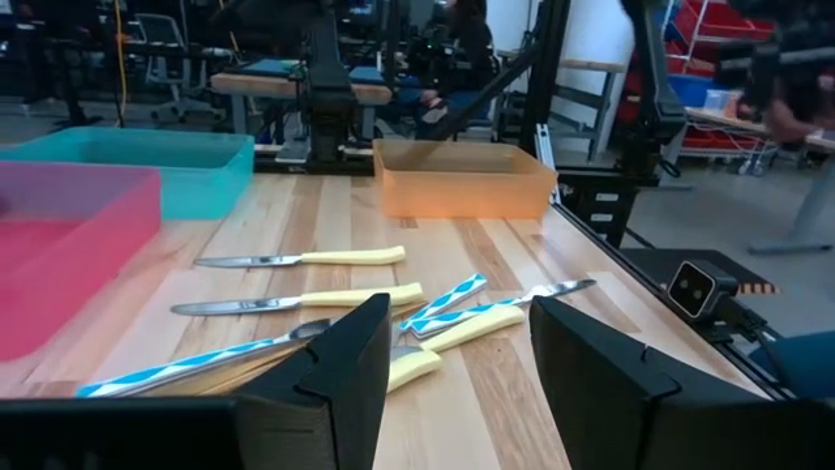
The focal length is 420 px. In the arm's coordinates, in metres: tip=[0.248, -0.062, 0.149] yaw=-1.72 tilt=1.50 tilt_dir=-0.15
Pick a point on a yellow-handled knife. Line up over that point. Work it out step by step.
Yellow-handled knife: at (372, 256)
Spot straight below the gripper: below the picture
Error right in the picture ≈ -0.050 m
Error up in the picture ≈ 0.311 m
Picture right, in the arm's axes = (cos(yaw), sin(yaw)) = (cos(-1.72), sin(-1.72)) = (-0.149, -0.989)
Picture up, in the arm's axes = (-sin(yaw), cos(yaw)) = (0.989, -0.149)
Move = error right · picture right + error up · picture up = -0.050 · (-0.149, -0.989) + 0.311 · (0.989, -0.149) = (0.315, 0.003) m
New position = tip + move = (0.248, -0.062) + (0.315, 0.003) = (0.563, -0.059) m
Distance to move = √(0.315² + 0.003²) = 0.315 m
Lined up before moving (within 0.02 m)? 0.315 ≥ 0.02, so no
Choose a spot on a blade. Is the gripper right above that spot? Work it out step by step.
Blade: at (244, 261)
Spot straight below the gripper: below the picture
Error right in the picture ≈ -0.178 m
Error up in the picture ≈ 0.290 m
Picture right, in the arm's axes = (cos(yaw), sin(yaw)) = (cos(-1.72), sin(-1.72)) = (-0.149, -0.989)
Picture up, in the arm's axes = (-sin(yaw), cos(yaw)) = (0.989, -0.149)
Move = error right · picture right + error up · picture up = -0.178 · (-0.149, -0.989) + 0.290 · (0.989, -0.149) = (0.313, 0.133) m
New position = tip + move = (0.248, -0.062) + (0.313, 0.133) = (0.561, 0.071) m
Distance to move = √(0.313² + 0.133²) = 0.340 m
Lined up (within 0.02 m)? 0.340 ≥ 0.02, so no
